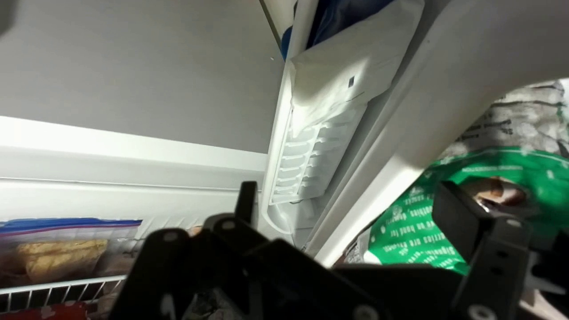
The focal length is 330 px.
The 3D distance between the point at [358, 178] and the point at [2, 248] comes to 68.0 cm.
Checking the point at [2, 248] against the point at [358, 178], the one with less depth is the point at [358, 178].
Measured in 3D, the distance from the point at [35, 202] to the point at [90, 290] is 23.5 cm.
The camera is separated from the point at [146, 192] by 60.1 cm.
Relative to the camera, the point at [123, 225] sits at a depth of 66.7 cm.
The real-world distance between the point at [101, 175] and the point at [123, 225] is approximately 15.0 cm.
